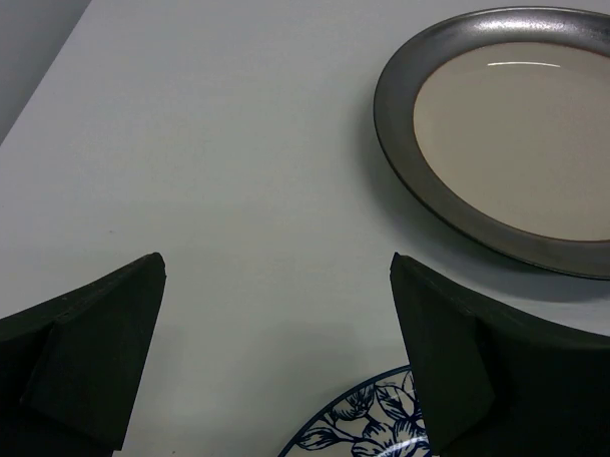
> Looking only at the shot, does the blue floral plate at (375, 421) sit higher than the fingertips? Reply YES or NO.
NO.
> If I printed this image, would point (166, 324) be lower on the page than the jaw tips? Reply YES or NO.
YES.
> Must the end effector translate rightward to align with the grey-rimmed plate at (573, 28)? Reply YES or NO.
YES.
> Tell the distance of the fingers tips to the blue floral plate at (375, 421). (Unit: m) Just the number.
0.090
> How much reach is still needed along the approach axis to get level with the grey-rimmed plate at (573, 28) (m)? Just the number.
0.207
